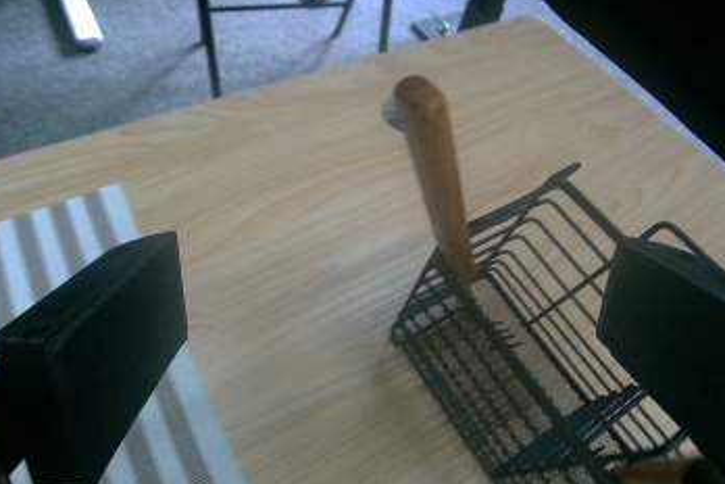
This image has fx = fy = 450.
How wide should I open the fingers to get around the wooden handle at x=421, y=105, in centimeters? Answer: 1.2
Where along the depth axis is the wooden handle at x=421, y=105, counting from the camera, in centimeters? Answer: 12.1
